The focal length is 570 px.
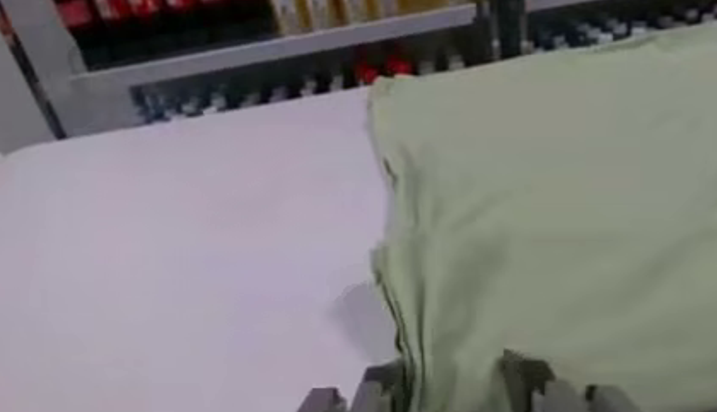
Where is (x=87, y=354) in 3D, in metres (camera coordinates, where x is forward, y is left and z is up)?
(0.286, 0.131, -0.073)

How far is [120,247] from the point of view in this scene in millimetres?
364

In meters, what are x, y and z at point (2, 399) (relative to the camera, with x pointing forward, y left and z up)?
(0.273, 0.164, -0.090)

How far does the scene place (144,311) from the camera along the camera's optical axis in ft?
1.001

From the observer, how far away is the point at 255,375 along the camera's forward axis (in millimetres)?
253

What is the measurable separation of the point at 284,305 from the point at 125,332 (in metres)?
0.081

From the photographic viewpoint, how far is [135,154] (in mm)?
479

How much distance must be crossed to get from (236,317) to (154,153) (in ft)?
0.770

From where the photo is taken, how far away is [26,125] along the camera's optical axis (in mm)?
1937

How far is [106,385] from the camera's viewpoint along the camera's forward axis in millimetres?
266

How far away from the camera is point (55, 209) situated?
1.394 ft

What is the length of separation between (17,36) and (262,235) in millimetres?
1104

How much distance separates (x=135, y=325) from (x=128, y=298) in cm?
2.6

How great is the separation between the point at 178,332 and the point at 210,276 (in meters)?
0.042

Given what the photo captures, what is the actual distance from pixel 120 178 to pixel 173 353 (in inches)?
8.47

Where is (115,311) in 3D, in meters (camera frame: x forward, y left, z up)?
(0.310, 0.128, -0.057)

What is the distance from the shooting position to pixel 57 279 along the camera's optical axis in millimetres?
347

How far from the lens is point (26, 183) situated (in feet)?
1.550
